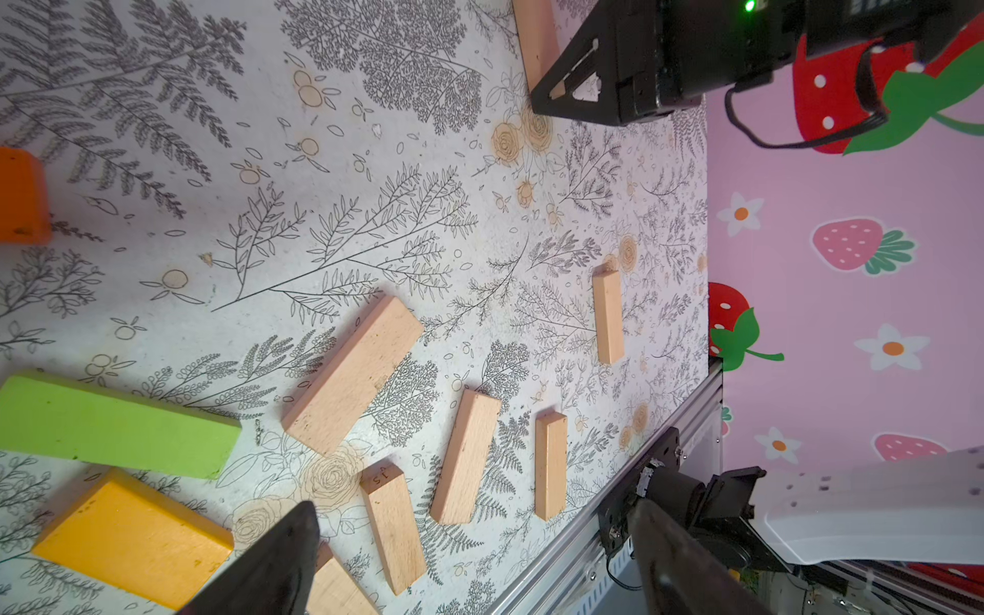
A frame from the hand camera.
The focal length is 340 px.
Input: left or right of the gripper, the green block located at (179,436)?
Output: Left
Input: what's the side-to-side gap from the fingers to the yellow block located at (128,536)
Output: 145 mm left
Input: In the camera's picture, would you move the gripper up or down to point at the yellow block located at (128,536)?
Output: Down
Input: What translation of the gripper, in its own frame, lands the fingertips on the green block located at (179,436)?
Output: 131 mm left; 23 mm down; 50 mm forward
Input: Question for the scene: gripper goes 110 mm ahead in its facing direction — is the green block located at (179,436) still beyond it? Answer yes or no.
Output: No
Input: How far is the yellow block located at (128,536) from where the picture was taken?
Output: Approx. 141 mm
